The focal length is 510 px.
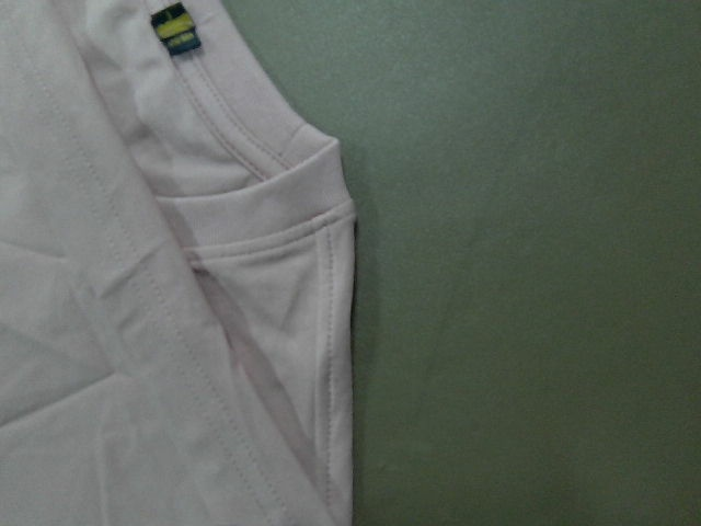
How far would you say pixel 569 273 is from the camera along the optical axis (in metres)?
0.150

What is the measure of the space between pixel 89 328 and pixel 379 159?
10.5 cm

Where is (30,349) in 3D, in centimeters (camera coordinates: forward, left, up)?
(16.1, 10.3, -2.8)

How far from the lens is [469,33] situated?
6.12 inches

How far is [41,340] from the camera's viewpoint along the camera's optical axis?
16.1 cm

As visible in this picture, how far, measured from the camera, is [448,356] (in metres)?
0.151

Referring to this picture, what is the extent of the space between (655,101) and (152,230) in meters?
0.155

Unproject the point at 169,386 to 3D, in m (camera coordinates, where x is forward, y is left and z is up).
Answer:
(0.153, 0.055, -0.038)

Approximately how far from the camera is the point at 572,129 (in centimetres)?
15.1

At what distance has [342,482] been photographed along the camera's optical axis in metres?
0.149

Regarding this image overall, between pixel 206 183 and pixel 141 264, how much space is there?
1.25 inches

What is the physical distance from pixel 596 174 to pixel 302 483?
0.411 ft

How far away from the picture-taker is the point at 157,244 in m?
0.154

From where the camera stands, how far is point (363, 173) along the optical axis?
0.513ft

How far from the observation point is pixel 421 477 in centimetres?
15.0

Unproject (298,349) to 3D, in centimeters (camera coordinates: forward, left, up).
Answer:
(15.2, 1.6, -2.6)

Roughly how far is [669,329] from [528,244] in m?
0.046

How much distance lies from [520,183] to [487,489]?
9.1cm
